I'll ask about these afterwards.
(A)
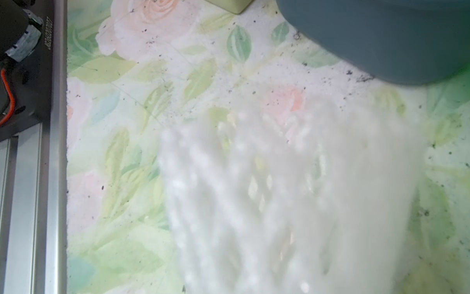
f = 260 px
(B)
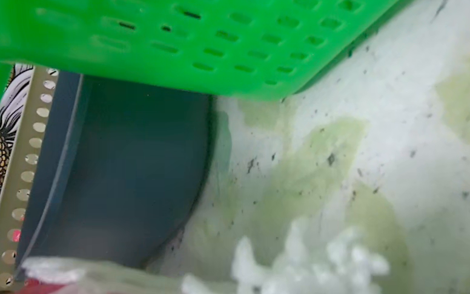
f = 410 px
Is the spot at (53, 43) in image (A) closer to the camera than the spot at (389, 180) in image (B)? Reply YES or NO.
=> NO
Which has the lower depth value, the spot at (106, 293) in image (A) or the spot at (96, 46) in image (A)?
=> spot at (106, 293) in image (A)
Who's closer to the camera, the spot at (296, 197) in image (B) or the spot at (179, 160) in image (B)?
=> spot at (296, 197) in image (B)
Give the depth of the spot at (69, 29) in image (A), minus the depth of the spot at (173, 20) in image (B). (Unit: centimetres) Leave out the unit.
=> 19.2
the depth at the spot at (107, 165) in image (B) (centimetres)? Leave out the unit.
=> 17.5
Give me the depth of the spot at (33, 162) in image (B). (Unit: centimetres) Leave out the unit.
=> 32.3
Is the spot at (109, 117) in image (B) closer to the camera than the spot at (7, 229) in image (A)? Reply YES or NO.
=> YES
